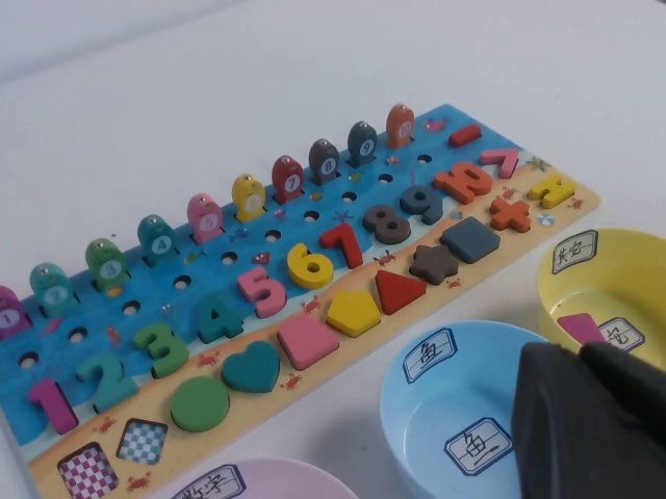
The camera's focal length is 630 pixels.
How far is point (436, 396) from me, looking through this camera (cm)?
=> 38cm.
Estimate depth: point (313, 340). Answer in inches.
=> 16in.
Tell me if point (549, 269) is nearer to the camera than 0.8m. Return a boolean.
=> True
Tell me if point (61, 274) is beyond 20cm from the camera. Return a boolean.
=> True
